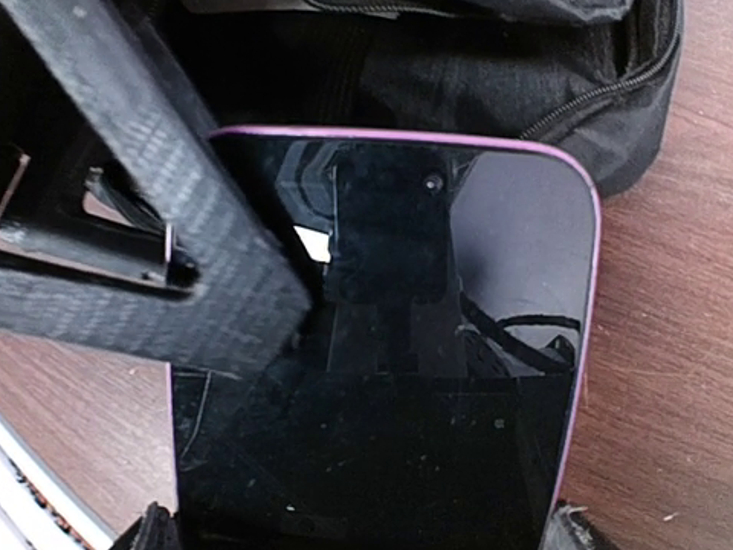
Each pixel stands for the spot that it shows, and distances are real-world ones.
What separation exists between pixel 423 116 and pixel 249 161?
136 mm

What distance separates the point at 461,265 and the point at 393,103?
0.470 ft

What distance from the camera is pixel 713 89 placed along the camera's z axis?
202 millimetres

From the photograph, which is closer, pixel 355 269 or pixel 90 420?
pixel 355 269

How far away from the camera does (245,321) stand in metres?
0.076

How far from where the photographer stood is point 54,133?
101 mm

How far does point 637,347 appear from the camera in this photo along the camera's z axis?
0.178 m

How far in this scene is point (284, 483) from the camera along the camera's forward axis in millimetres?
85

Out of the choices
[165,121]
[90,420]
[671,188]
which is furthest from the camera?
[90,420]

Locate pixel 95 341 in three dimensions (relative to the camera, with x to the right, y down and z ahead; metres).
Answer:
(-0.039, 0.010, 0.068)

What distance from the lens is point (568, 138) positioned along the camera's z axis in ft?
0.503

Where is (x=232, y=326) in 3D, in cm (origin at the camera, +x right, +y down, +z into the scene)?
(-2.0, 0.8, 7.5)

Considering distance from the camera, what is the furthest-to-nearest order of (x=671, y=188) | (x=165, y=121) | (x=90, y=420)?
(x=90, y=420), (x=671, y=188), (x=165, y=121)

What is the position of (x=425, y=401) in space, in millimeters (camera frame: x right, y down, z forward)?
(10, 21, 84)

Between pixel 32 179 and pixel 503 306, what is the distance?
0.341ft

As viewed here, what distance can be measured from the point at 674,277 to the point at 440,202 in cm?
15.2

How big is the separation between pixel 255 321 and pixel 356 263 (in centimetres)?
1.8

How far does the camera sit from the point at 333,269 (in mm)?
81

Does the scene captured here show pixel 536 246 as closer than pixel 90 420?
Yes

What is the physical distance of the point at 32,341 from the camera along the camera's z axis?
0.844 ft

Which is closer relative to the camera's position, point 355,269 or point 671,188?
point 355,269

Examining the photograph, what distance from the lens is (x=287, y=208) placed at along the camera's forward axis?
8.1 centimetres
